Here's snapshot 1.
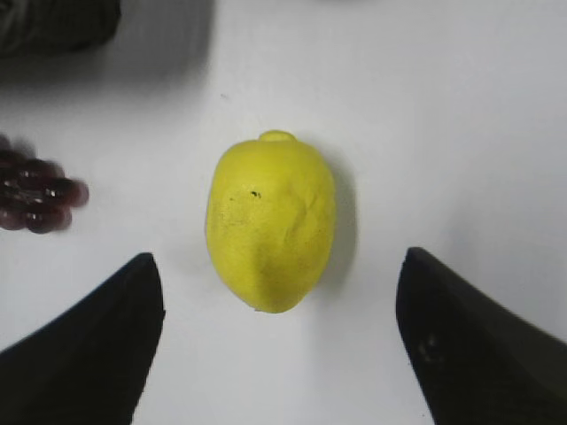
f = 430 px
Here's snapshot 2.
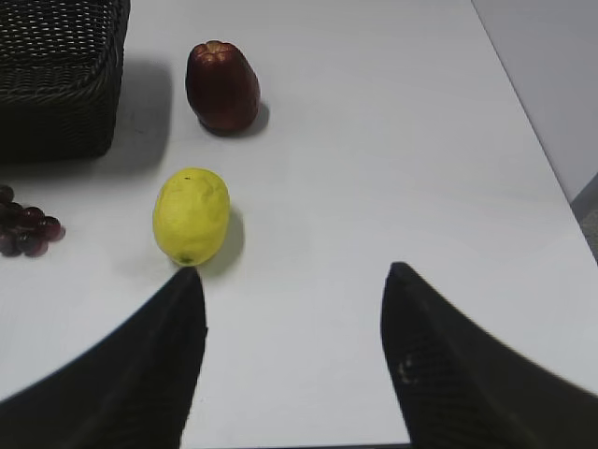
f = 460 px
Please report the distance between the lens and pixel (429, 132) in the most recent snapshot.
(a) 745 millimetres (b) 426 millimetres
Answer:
b
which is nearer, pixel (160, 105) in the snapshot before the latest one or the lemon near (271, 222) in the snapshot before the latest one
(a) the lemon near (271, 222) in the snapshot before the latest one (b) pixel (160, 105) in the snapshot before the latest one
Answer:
a
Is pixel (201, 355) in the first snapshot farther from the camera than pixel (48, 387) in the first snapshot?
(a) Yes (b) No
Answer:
a
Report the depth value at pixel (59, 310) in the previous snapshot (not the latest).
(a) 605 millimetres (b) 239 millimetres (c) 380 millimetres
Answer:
b
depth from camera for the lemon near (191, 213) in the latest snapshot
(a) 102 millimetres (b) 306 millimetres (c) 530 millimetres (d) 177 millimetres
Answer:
b
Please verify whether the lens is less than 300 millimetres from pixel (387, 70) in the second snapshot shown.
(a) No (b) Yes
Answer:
a
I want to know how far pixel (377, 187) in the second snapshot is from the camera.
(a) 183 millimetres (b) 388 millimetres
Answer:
b
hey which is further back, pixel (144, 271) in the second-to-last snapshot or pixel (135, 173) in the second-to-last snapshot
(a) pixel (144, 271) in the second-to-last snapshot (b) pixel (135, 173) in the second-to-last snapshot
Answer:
b
